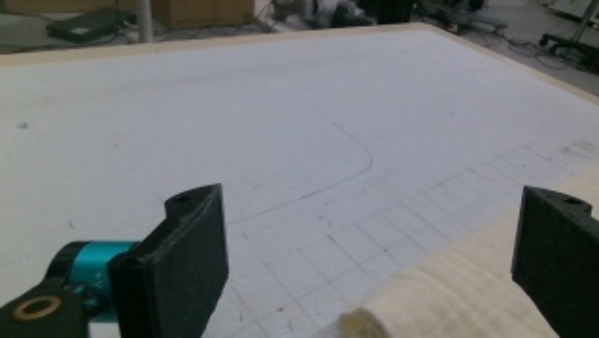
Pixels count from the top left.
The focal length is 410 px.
### Say whether point (12, 148) sits closer to the lens than point (462, 301) does. Yes or no?
no

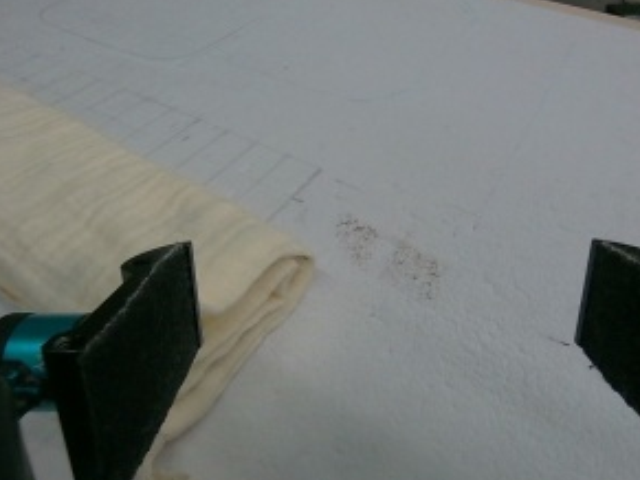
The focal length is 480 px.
### Say whether point (84, 67) sits closer to the lens than point (542, 448) does. Yes or no?
no

